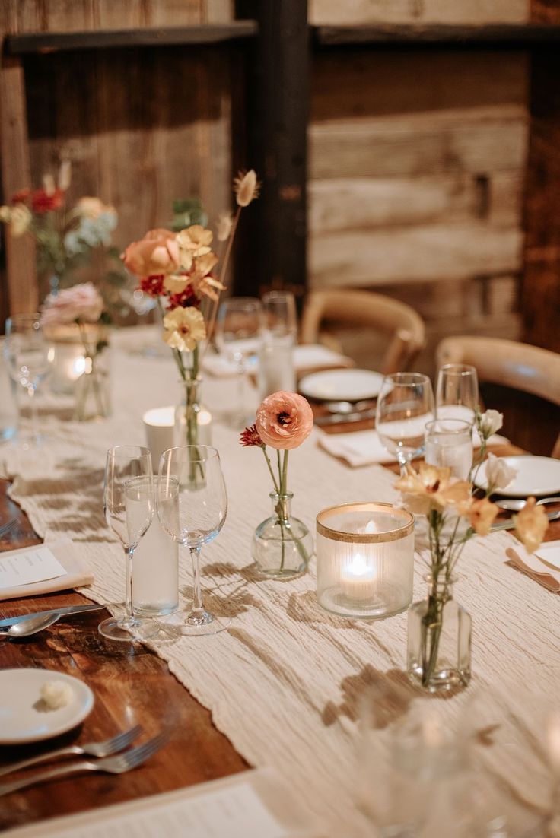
(1) Would you mind estimating how wide the small clear vase at column 438, row 639 is? Report lengths in cm. Round it. Number only.
Solution: 6
(2) Is the frosted glass votive holder at column 364, row 560 small enough across to fit a 4 cm opening?
Solution: No.
(3) What does the flower arrangement at column 455, row 531 measure across? Report lengths in cm. Round it. Number only.
Solution: 12
(4) How far back from the lens is the flower arrangement at column 455, row 531? Report lengths in cm. Round it. Number only.
Solution: 137
(5) Measure the small clear vase at column 438, row 639 for me, longest side. Report lengths in cm. Round it. Number only.
Solution: 11
(6) Which would need a longer box to fit in, the flower arrangement at column 455, row 531 or the wine glass at column 128, row 527?
Solution: flower arrangement
